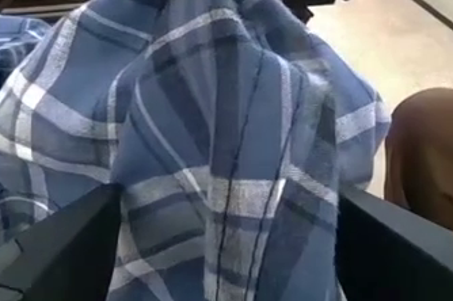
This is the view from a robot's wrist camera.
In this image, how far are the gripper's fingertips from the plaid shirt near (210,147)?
24 mm

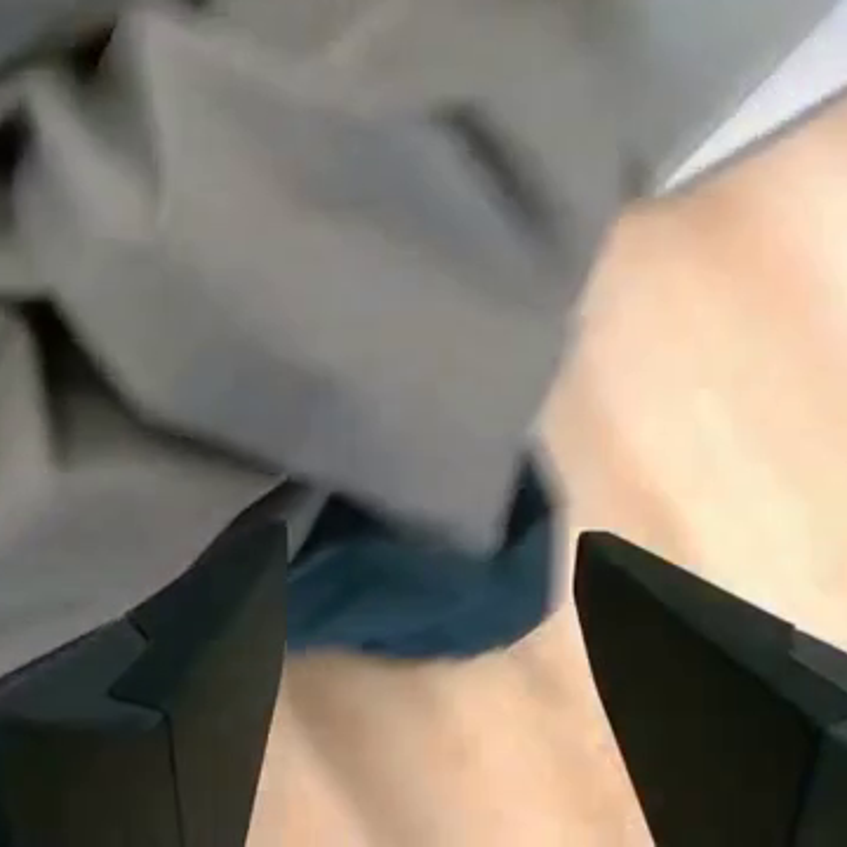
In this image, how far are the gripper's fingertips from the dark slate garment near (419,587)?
103 mm

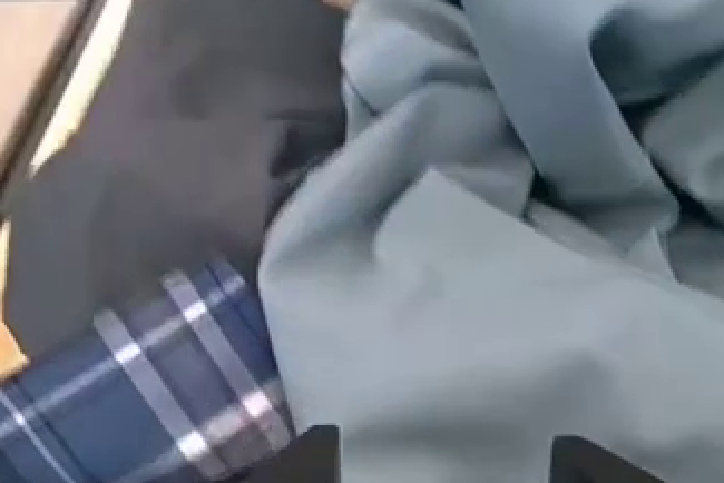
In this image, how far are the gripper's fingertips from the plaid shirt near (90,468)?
100 mm

